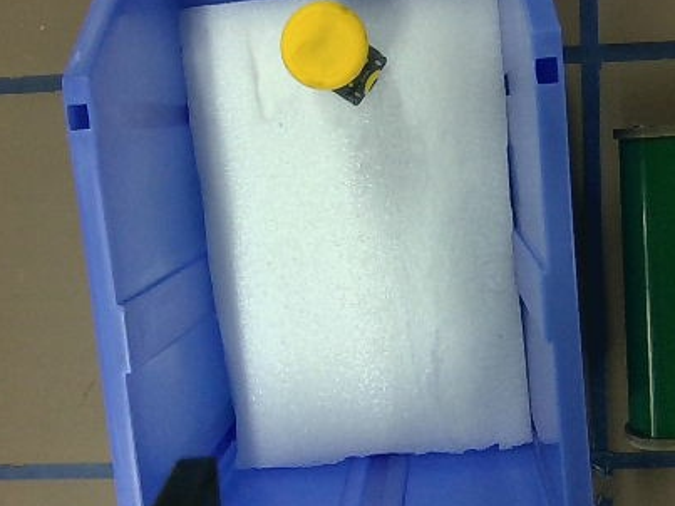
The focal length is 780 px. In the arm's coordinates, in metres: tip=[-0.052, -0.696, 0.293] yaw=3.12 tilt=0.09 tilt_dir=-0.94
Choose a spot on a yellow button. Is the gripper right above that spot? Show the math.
Yellow button: pixel (324, 39)
Spot straight below the gripper: (442, 277)
Error right in the picture ~ -0.051 m
Error up in the picture ~ 0.117 m
Picture right, in the arm's axes = (cos(yaw), sin(yaw)) = (cos(3.12), sin(3.12)) = (-1.000, 0.022)
Picture up, in the arm's axes = (-sin(yaw), cos(yaw)) = (-0.022, -1.000)
Move = error right * picture right + error up * picture up = -0.051 * (-1.000, 0.022) + 0.117 * (-0.022, -1.000) = (0.048, -0.118) m
Target = tip + move = (-0.052, -0.696) + (0.048, -0.118) = (-0.004, -0.814) m
Distance to move = sqrt(0.048**2 + (-0.118)**2) = 0.127 m
Lined up (within 0.02 m)? 0.127 >= 0.02, so no
